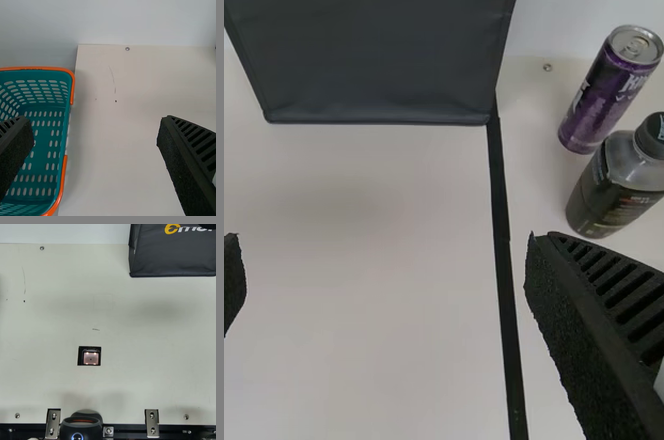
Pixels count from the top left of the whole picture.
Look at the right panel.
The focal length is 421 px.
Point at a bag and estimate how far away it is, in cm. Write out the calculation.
Pixel: (376, 53)
Endpoints: (233, 44), (504, 44)
Size in pixels = 504 − 233 = 271 px
Real size ≈ 28.9 cm
Distance = focal length × real size / size in pixels = 421 × 28.9 / 271 = 44.9 cm
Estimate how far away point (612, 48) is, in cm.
41.0
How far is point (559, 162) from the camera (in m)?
0.528
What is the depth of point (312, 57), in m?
0.464
